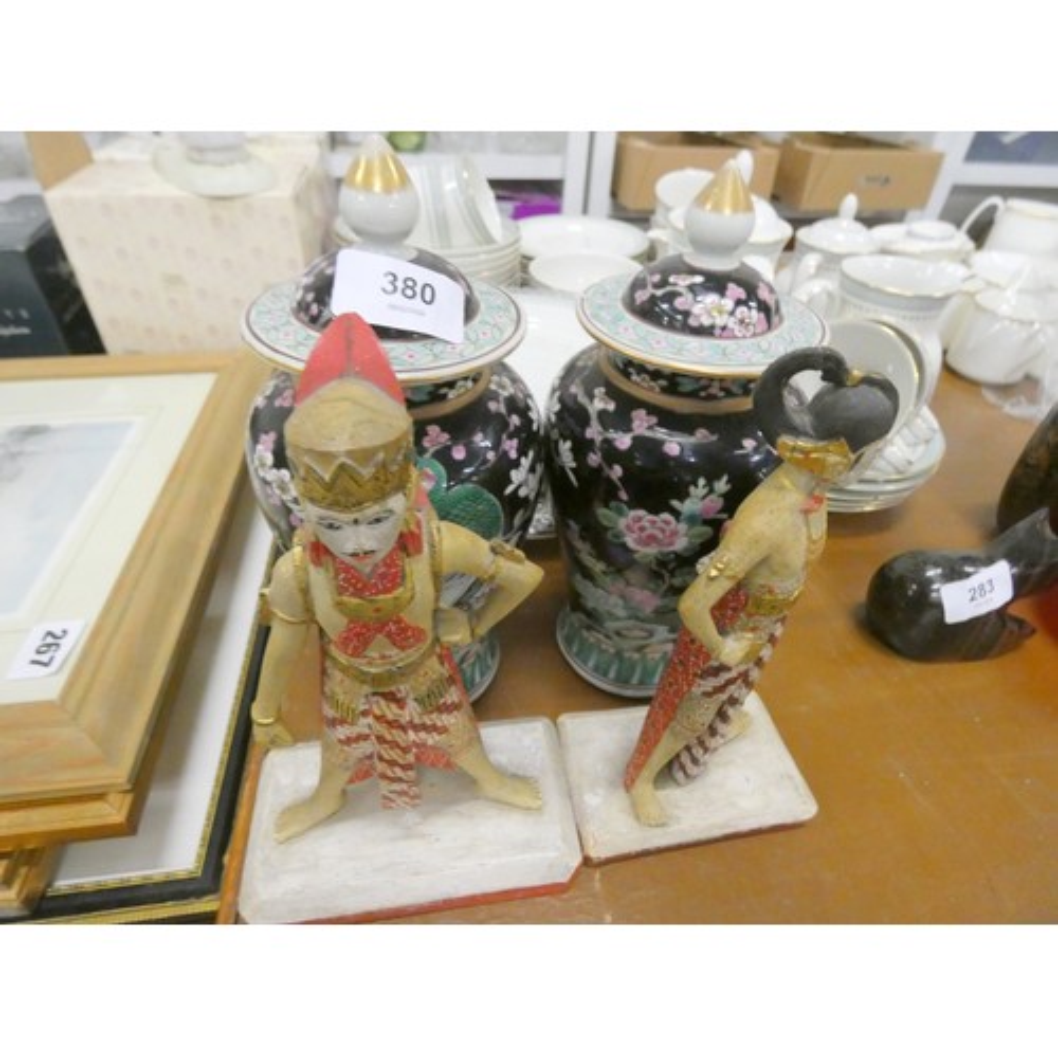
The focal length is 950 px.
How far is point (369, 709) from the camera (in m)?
0.46
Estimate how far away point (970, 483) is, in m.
0.85
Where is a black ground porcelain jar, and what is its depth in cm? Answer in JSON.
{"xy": [657, 449], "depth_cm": 49.2}
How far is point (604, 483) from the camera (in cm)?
50.8
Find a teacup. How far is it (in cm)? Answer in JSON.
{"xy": [891, 297], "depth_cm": 73.9}
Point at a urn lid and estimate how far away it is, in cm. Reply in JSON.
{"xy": [384, 235], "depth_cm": 47.0}
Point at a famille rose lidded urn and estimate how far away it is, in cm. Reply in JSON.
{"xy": [428, 369], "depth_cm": 44.5}
